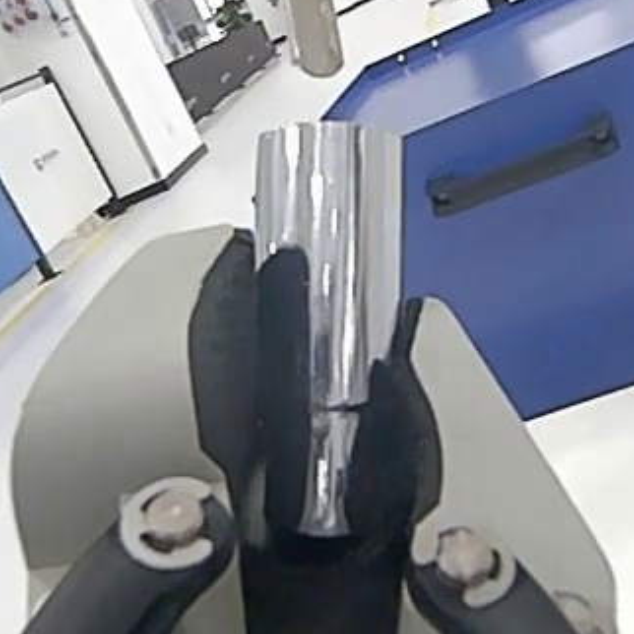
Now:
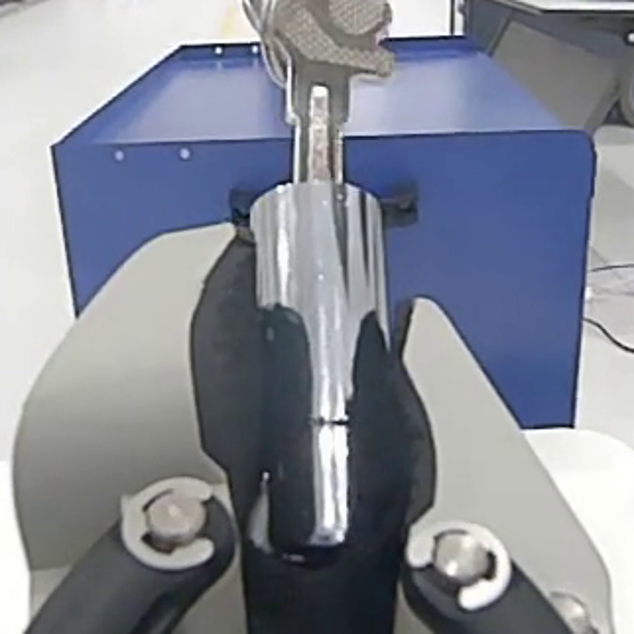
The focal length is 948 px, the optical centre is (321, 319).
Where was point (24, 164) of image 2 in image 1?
hidden
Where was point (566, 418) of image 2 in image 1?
out of view
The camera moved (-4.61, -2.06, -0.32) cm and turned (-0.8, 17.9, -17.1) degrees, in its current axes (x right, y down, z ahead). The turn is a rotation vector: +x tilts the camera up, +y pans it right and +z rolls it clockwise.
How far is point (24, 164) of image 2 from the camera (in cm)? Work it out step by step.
Same point in image 1: hidden, so can't triangulate
Depth by eye ≈ 390.5 cm
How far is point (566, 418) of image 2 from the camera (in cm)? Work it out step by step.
Same point in image 1: out of view, so can't triangulate
Depth by eye ≈ 76.5 cm
